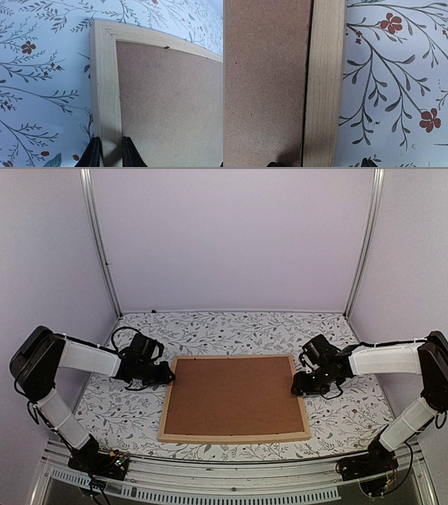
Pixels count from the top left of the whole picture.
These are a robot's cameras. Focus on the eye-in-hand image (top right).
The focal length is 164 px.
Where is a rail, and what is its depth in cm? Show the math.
Pixel: (325, 77)
Endpoints: (306, 85), (341, 87)
Apparent span = sqrt((341 - 306)**2 + (87 - 85)**2) = 35 px
Actual span ~ 2.0 cm
Distance from the camera = focal length * actual span / apparent span = 164 * 2.0 / 35 = 9.4 cm
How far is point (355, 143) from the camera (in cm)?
11.1
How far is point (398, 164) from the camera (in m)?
0.104
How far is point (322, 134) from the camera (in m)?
0.094
